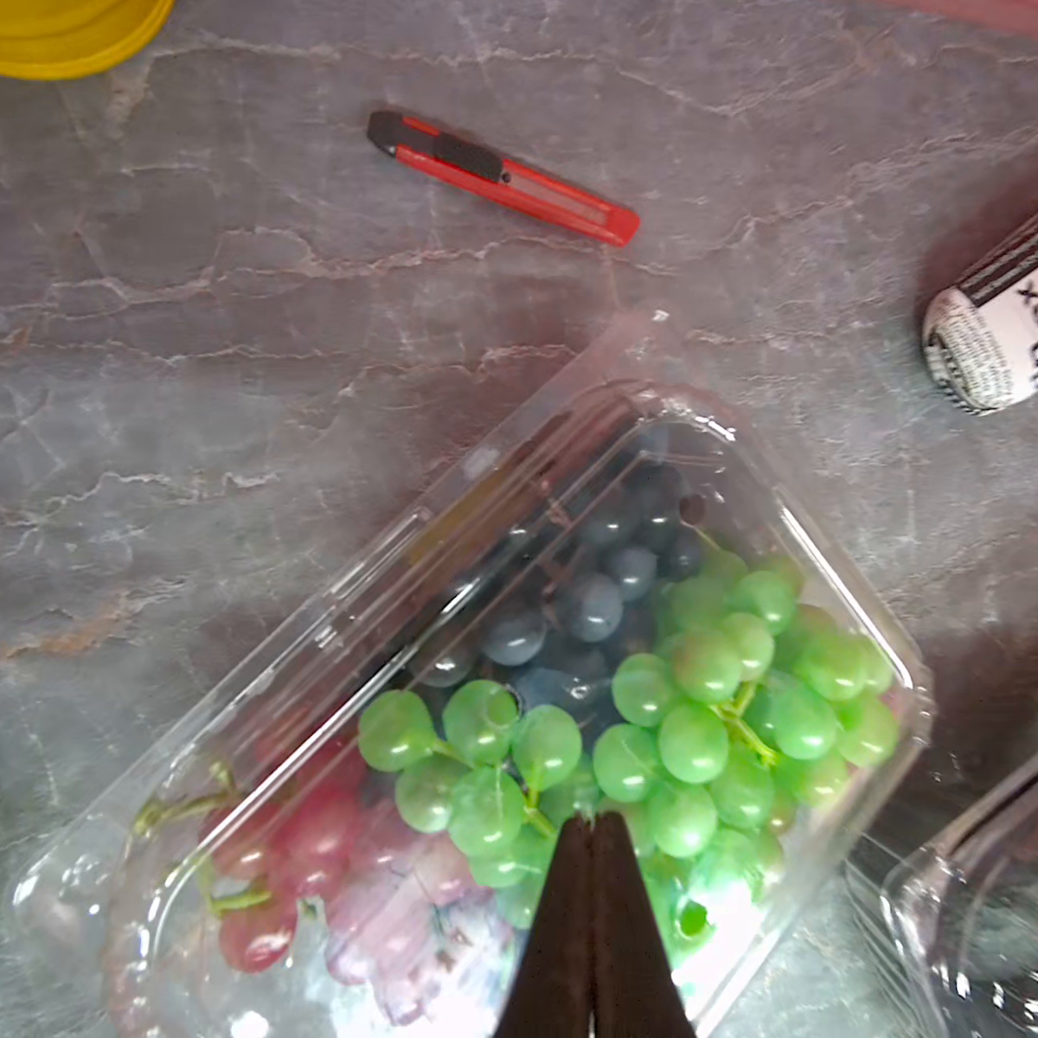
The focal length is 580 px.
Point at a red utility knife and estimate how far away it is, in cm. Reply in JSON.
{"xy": [463, 163], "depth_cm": 21.0}
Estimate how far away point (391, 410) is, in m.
0.210
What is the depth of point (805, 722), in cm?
16.7
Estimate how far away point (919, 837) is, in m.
0.216
